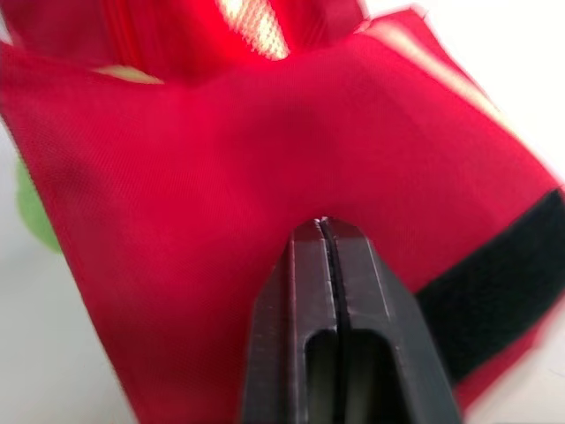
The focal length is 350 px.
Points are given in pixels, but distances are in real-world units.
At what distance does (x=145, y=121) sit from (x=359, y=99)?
75 millimetres

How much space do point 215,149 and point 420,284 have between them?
75 mm

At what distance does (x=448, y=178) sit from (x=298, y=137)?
0.050 m

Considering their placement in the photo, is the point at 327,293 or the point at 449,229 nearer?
the point at 327,293

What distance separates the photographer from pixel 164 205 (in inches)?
3.89

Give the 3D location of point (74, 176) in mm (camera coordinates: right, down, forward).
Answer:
(-60, -11, 97)

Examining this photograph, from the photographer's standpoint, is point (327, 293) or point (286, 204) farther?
point (286, 204)

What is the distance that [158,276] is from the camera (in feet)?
0.292

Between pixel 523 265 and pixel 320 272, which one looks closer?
pixel 320 272

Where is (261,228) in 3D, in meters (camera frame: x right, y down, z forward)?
(-0.007, 0.005, 0.100)

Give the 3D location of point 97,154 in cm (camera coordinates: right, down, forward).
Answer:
(-5.6, -1.8, 10.1)

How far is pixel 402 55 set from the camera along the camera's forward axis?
131 millimetres

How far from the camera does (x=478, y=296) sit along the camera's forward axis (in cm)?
9.2

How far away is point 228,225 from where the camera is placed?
0.099m

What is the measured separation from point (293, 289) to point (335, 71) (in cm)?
9.4

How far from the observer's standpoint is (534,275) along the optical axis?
95mm

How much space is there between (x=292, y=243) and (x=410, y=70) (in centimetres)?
9.2

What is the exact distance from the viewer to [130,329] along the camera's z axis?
0.271 feet

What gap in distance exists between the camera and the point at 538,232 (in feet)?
0.330

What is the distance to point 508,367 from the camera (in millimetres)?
91

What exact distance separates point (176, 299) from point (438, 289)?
0.227 ft
